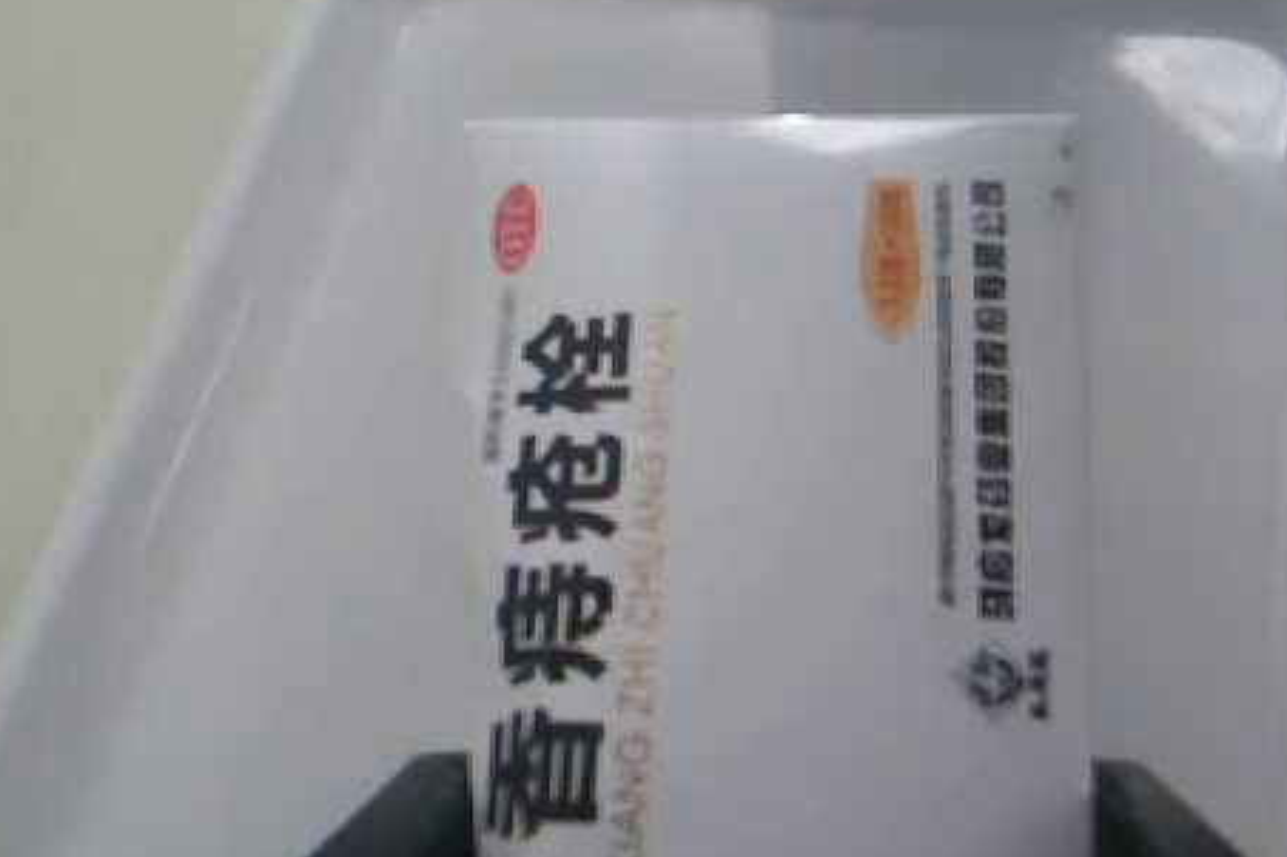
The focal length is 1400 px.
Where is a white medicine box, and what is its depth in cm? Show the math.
Position in the image: (784, 639)
Edges: (476, 674), (1086, 674)
Span in the image = 1086 - 476 = 610 px
True span: about 4.8 cm
Distance = focal length * true span / span in the image = 1400 * 4.8 / 610 = 11.0 cm
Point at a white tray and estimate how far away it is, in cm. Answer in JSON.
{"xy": [1268, 294], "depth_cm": 21.9}
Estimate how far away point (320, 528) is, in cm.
22.7
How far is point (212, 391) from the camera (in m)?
0.241
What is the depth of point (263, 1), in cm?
28.7
